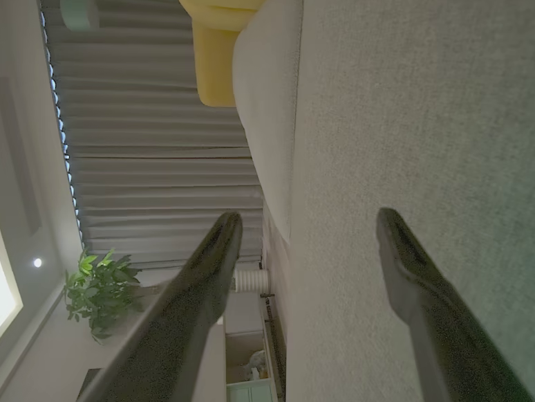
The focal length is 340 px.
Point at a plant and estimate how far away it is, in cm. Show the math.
Pixel: (99, 290)
Endpoints: (77, 320), (128, 257)
Size in pixels = √((128 − 77)² + (320 − 257)²) = 81 px
Real size ≈ 74.5 cm
Distance = focal length × real size ÷ size in pixels = 340 × 74.5 ÷ 81 = 312.7 cm
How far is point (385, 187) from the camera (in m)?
0.175
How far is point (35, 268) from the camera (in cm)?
339.5
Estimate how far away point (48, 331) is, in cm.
316.2
